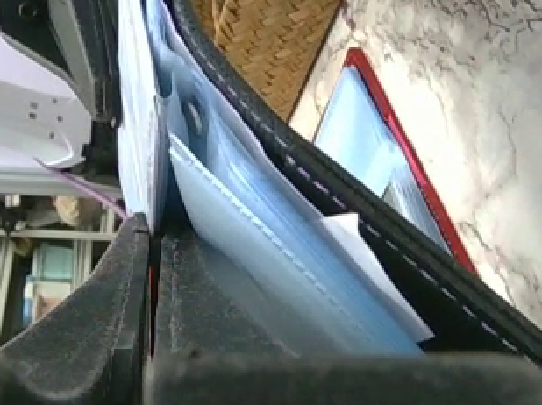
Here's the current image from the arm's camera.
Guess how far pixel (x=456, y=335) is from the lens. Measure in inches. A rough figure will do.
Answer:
Pixel (x=456, y=335) sits about 4 in away.
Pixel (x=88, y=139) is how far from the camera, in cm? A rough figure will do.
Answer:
Around 66 cm.
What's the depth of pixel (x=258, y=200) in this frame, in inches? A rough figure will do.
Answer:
Looks like 5 in.
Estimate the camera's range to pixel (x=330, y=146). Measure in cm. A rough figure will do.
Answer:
Looks like 34 cm.
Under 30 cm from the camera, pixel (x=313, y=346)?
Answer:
yes
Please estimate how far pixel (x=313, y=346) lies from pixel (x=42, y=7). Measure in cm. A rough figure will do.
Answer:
My estimate is 16 cm.
